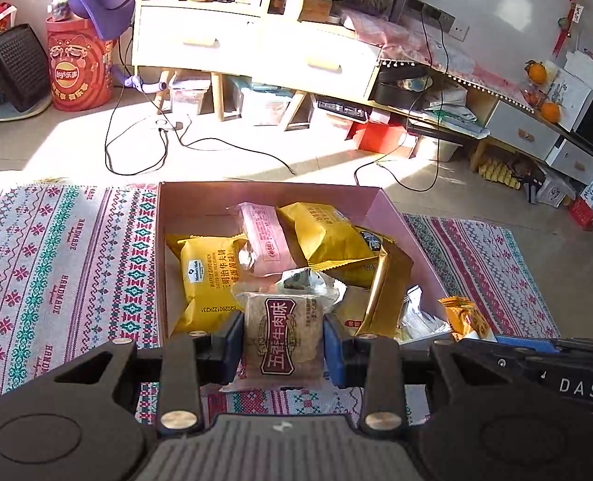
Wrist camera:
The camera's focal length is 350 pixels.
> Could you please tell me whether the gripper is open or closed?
Partly closed, around a packet.
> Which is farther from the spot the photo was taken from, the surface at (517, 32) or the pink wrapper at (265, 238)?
The surface at (517, 32).
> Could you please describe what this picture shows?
A black gripper holds a clear-wrapped packet over an open pinkish box of assorted packets on a patterned cloth, with white furniture and cables in the background.
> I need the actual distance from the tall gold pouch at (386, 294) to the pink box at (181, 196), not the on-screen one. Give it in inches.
8.5 in.
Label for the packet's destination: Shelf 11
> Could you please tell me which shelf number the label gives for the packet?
The label gives shelf 11.
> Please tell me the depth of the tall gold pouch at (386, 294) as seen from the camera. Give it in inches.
11.3 in.
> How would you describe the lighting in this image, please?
Bright, with strong sunlight and shadows.
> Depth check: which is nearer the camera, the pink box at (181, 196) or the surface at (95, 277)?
The surface at (95, 277).
